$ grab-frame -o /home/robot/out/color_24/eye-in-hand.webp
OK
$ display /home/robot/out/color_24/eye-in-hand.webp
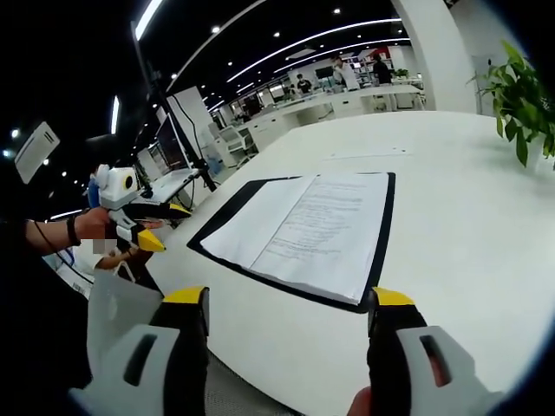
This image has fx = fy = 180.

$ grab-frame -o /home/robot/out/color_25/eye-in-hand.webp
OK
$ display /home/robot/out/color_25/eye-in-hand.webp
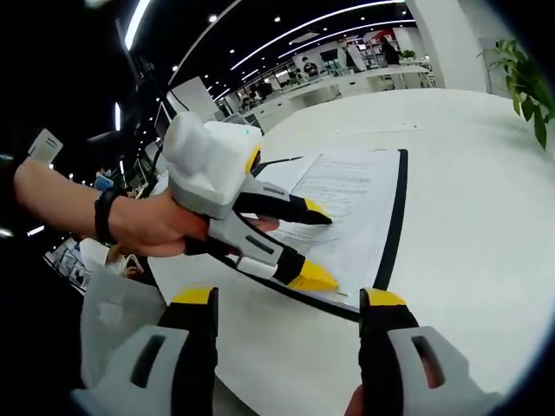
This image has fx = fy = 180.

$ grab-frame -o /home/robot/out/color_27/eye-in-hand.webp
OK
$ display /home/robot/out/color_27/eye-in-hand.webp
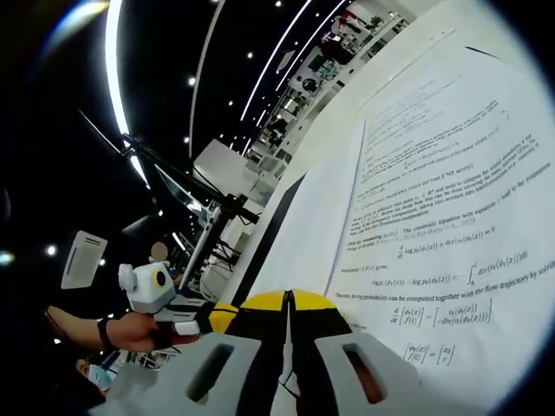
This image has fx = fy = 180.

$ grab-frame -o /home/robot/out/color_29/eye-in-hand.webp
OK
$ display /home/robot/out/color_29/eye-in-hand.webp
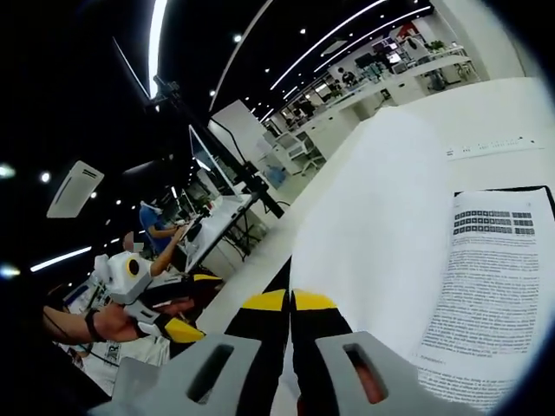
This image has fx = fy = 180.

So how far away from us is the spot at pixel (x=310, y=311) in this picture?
Roughly 3.2 inches from the viewpoint.
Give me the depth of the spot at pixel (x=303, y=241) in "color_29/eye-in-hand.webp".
I'd say 15.6 inches.
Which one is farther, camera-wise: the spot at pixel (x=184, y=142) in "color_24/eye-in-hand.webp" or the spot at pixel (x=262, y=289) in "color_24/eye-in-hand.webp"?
The spot at pixel (x=184, y=142) in "color_24/eye-in-hand.webp" is further away.
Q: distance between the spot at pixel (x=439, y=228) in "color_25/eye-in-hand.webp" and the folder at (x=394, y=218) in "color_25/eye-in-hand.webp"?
About 2.5 inches, straight-line.
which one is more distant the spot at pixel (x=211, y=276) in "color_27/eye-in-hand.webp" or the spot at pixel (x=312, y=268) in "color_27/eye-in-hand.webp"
The spot at pixel (x=211, y=276) in "color_27/eye-in-hand.webp" is the more distant one.
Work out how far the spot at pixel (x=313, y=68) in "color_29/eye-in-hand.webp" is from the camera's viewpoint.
The spot at pixel (x=313, y=68) in "color_29/eye-in-hand.webp" sits about 169.2 inches away.
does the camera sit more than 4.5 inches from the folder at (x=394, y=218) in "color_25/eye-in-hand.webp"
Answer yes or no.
yes
